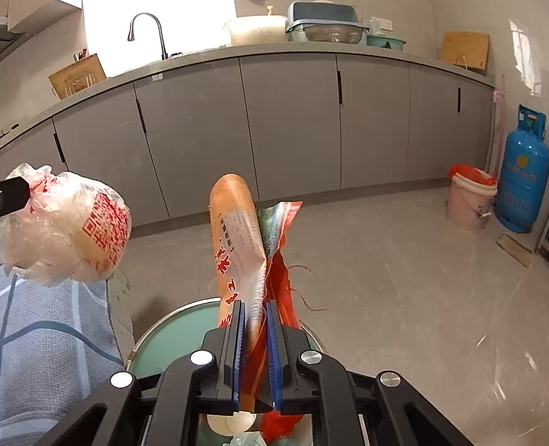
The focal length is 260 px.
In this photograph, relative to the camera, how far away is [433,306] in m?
0.704

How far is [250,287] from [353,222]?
42.09 inches

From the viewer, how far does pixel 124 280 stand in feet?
1.925

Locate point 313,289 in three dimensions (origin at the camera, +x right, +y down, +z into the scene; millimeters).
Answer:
(131, 217, 832)

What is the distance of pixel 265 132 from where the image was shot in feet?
3.396

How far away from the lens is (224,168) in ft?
3.547

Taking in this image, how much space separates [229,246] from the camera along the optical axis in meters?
0.163

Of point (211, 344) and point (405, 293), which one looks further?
point (405, 293)

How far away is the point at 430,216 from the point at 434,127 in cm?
50.0

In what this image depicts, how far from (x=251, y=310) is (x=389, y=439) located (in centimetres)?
8.7

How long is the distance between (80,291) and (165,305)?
24.81 inches

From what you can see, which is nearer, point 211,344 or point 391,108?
point 211,344

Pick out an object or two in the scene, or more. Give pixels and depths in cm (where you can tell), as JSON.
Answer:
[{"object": "blue checked cloth", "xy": [21, 337]}, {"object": "bag", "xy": [71, 237], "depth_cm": 10.7}, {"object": "teal bin", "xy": [167, 337], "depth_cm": 27.0}]

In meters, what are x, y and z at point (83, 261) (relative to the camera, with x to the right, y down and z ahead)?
(-0.106, 0.019, 0.114)

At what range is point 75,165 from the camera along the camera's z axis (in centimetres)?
89.0

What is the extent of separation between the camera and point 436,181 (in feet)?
4.429

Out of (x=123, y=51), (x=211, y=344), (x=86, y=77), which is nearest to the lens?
(x=211, y=344)

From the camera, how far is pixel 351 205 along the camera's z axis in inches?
49.75
